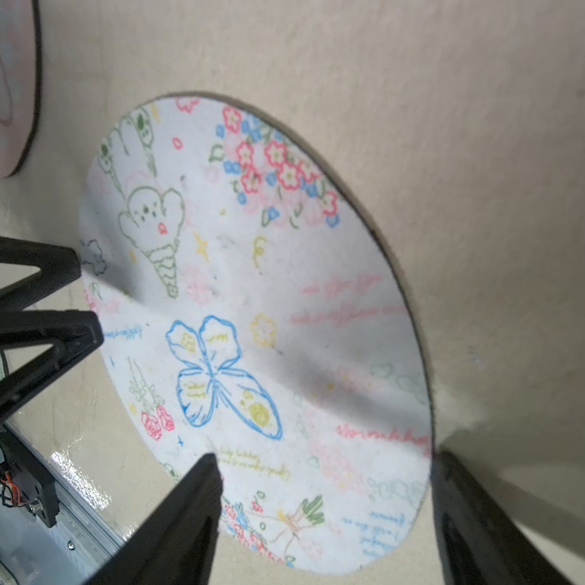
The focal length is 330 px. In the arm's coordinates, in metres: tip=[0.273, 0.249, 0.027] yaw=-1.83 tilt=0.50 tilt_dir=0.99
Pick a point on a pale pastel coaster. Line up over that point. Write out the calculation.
Pale pastel coaster: at (262, 352)
Where the gripper would land: (353, 436)
Offset right in the picture ≈ -0.036 m
Offset up in the picture ≈ 0.020 m
Picture right, in the arm's axes = (cos(yaw), sin(yaw)) = (cos(-1.83), sin(-1.83)) = (-0.256, -0.967)
Picture up, in the arm's axes = (-sin(yaw), cos(yaw)) = (0.967, -0.256)
Move = offset right × picture right + offset up × picture up = -0.036 × (-0.256, -0.967) + 0.020 × (0.967, -0.256) = (0.029, 0.030) m
New position = tip + move = (0.273, 0.249) + (0.029, 0.030) = (0.302, 0.279) m
Distance to move = √(0.029² + 0.030²) = 0.042 m
Lined up before moving (within 0.02 m)? 0.042 ≥ 0.02, so no
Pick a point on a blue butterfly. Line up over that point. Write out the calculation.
Blue butterfly: at (210, 382)
Where the gripper would land: (353, 436)
Offset right in the picture ≈ -0.066 m
Offset up in the picture ≈ -0.001 m
Picture right, in the arm's axes = (cos(yaw), sin(yaw)) = (cos(-1.83), sin(-1.83)) = (-0.256, -0.967)
Picture up, in the arm's axes = (-sin(yaw), cos(yaw)) = (0.967, -0.256)
Move = offset right × picture right + offset up × picture up = -0.066 × (-0.256, -0.967) + (-0.001) × (0.967, -0.256) = (0.016, 0.064) m
New position = tip + move = (0.273, 0.249) + (0.016, 0.064) = (0.289, 0.313) m
Distance to move = √(0.016² + 0.064²) = 0.066 m
Lined up before moving (within 0.02 m)? 0.066 ≥ 0.02, so no
